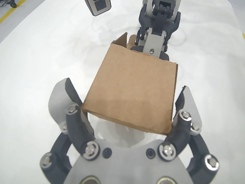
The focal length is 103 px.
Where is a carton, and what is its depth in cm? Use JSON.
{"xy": [136, 77], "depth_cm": 10.6}
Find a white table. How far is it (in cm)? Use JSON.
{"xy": [43, 56], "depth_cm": 19.6}
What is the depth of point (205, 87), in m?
0.20
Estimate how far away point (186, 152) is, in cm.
15.2
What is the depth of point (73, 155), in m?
0.14
